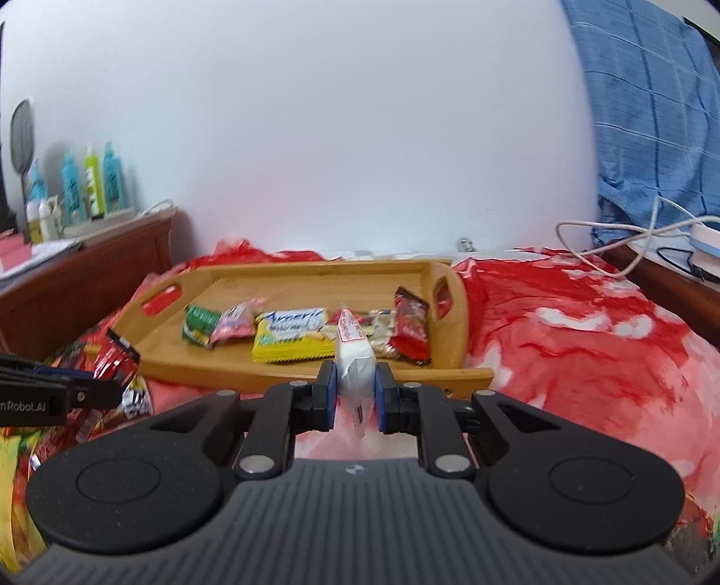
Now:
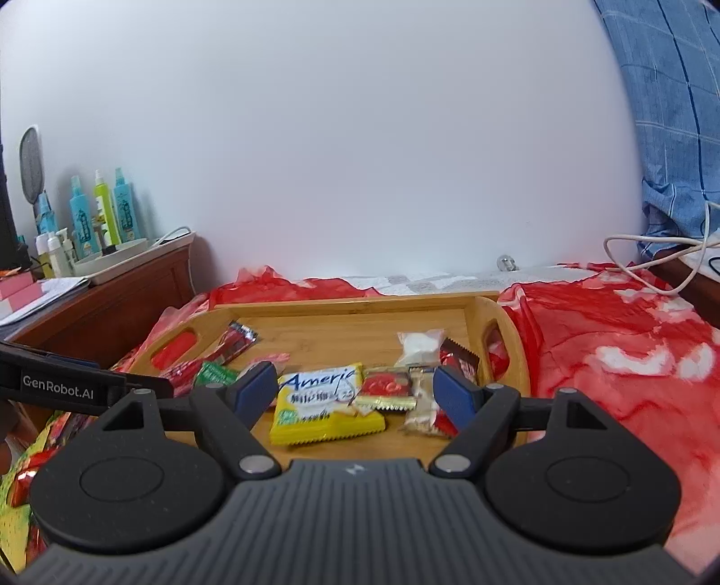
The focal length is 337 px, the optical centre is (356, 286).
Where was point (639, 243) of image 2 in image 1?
[592, 232]
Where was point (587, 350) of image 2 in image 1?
[528, 309]
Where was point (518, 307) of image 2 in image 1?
[469, 275]
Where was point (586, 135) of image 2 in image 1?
[546, 132]
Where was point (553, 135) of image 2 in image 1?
[514, 131]
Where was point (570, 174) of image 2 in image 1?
[529, 167]
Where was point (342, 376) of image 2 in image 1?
[312, 314]
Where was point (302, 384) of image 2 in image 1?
[278, 319]
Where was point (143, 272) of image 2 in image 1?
[130, 237]
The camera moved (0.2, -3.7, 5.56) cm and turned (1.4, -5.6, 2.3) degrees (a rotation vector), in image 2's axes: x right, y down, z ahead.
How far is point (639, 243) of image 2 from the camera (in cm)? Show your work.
Match in image 1: (592, 232)
Lens distortion: too large to triangulate
Estimated depth ≈ 47.2 cm
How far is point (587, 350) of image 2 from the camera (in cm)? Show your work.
Match in image 1: (528, 309)
Lens distortion: too large to triangulate
Estimated depth ≈ 26.5 cm
